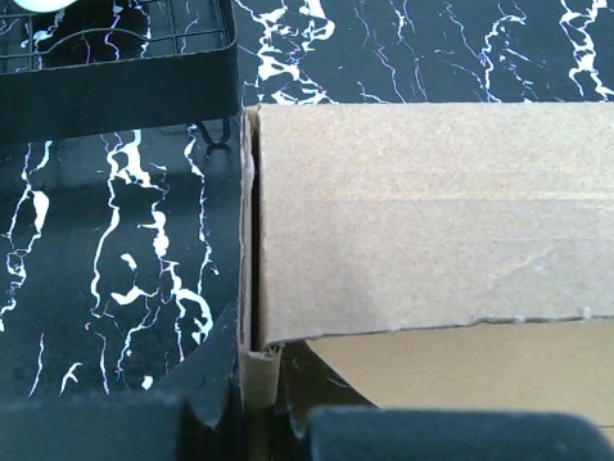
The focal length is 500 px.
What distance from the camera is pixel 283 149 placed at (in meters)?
0.096

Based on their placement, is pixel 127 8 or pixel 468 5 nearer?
pixel 127 8

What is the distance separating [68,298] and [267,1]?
25.4cm

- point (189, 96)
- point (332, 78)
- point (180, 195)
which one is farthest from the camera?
point (332, 78)

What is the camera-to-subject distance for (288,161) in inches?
3.69

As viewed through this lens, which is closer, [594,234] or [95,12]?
[594,234]

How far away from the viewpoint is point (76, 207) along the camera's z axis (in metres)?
0.280

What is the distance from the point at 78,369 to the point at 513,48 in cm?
35.2

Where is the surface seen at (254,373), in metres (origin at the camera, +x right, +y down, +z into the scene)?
(-0.007, 0.020, 0.070)

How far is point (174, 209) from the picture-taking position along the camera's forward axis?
0.285m

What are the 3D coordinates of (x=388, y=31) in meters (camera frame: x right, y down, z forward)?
(0.058, -0.142, 0.368)

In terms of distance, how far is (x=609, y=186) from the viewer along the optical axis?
0.310ft

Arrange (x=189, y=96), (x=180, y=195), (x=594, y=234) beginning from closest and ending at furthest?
(x=594, y=234) → (x=189, y=96) → (x=180, y=195)

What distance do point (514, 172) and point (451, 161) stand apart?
0.011 meters

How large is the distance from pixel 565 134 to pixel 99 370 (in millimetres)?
224

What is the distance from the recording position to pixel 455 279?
78 mm

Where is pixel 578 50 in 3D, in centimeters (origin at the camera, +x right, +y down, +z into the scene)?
(19.3, -12.7, 37.4)

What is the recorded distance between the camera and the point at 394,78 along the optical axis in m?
0.347

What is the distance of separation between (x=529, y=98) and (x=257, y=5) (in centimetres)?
20.1

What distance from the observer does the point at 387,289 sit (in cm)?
7.6

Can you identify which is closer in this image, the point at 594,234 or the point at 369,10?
the point at 594,234

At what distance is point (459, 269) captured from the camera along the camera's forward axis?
0.260 ft

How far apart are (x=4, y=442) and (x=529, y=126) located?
0.103 m
